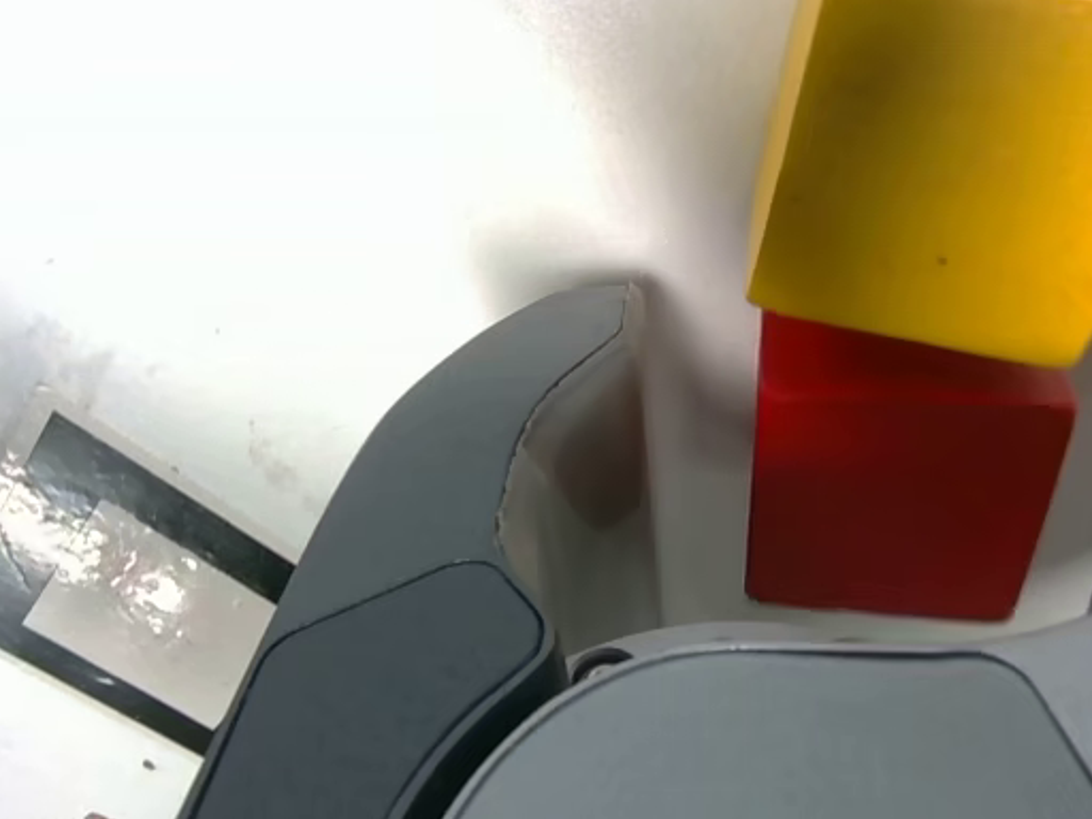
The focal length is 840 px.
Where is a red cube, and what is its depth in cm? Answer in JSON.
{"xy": [909, 476], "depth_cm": 10.9}
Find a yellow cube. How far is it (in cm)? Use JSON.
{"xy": [982, 146], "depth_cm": 8.5}
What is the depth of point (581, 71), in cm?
12.8
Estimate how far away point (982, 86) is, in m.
0.083
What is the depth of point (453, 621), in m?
0.070
